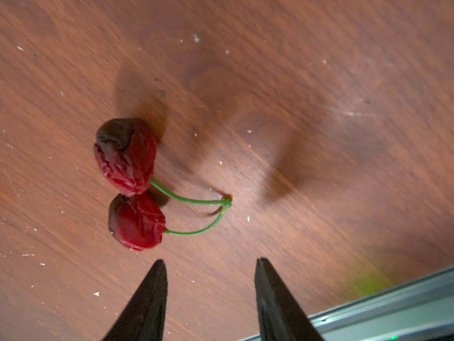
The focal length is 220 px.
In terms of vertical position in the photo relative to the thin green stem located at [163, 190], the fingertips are further down.
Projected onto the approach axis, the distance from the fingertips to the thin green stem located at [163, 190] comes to 3.9 cm.
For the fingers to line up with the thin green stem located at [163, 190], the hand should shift 2.6 cm left.
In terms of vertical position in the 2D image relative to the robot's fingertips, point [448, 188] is further up.
